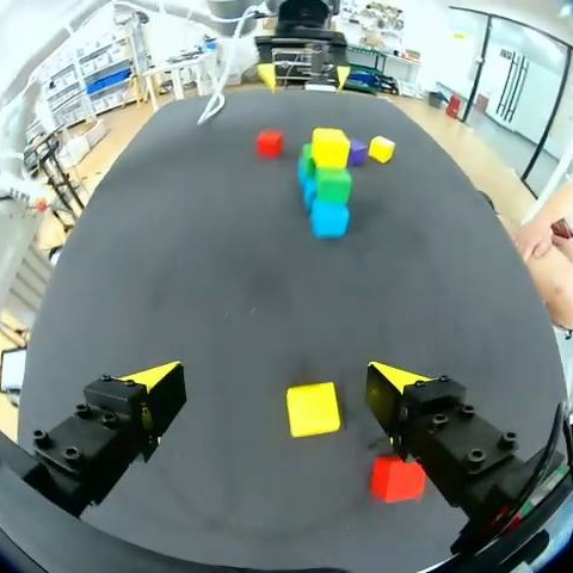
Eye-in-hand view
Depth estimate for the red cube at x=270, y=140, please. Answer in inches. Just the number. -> 12.8
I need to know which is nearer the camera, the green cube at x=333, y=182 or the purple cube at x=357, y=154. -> green cube
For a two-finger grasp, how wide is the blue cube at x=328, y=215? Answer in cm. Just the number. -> 3.8
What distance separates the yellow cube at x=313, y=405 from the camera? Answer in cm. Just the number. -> 14.3
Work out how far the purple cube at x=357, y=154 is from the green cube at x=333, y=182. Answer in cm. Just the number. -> 14.7
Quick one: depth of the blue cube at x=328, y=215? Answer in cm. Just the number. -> 23.9
